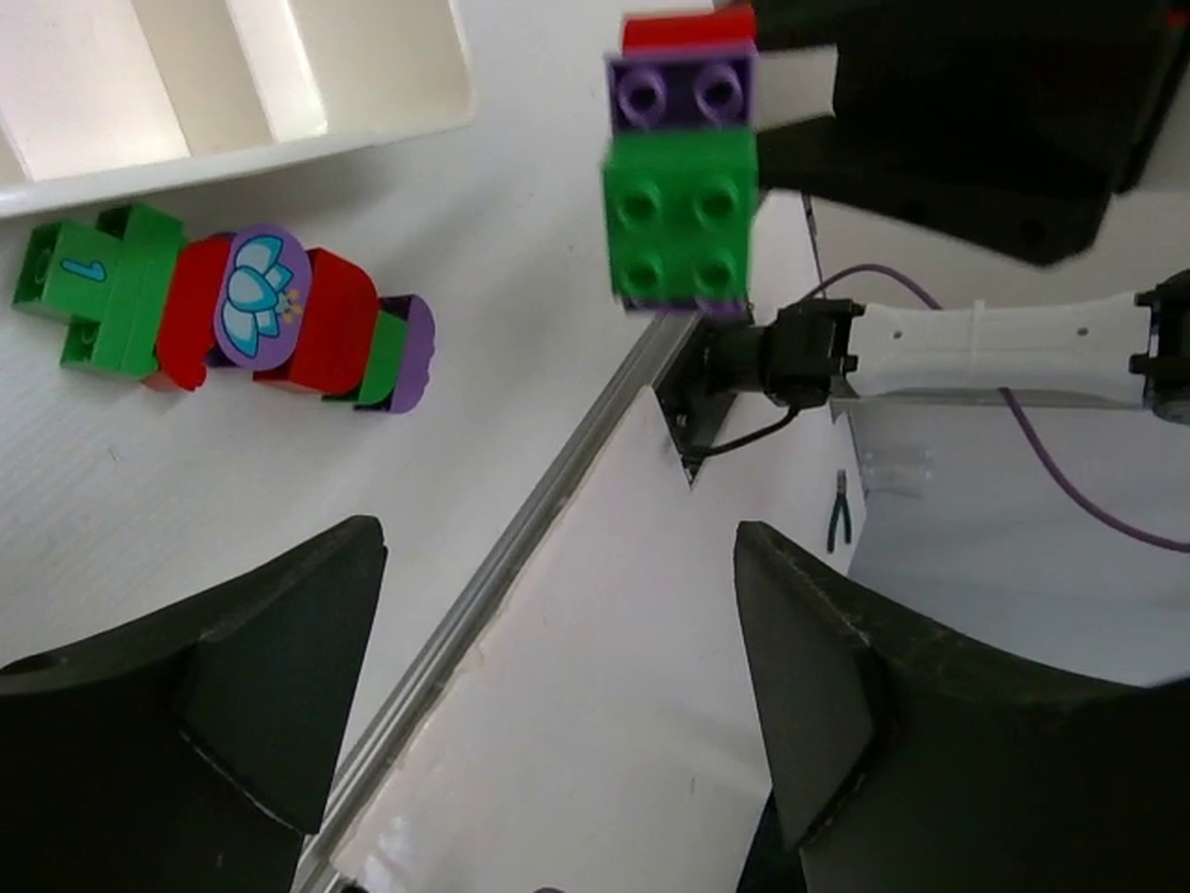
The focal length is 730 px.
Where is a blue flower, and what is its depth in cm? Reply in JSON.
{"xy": [253, 307], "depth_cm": 30.7}
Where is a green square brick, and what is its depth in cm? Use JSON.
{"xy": [679, 190], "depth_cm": 14.8}
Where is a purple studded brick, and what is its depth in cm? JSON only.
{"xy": [662, 92], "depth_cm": 15.3}
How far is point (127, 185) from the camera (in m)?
0.210
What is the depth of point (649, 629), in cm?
65.2
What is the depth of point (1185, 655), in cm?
166.9
